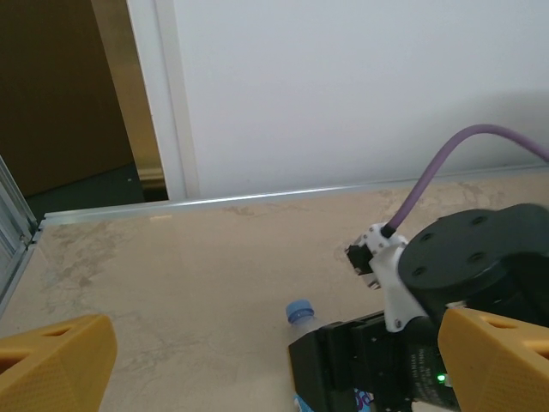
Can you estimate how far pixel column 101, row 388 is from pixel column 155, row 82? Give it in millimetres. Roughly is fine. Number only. 538
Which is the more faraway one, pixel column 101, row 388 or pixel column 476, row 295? pixel column 476, row 295
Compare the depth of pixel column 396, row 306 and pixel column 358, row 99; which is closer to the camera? pixel column 396, row 306
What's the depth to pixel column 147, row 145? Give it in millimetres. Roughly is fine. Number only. 608
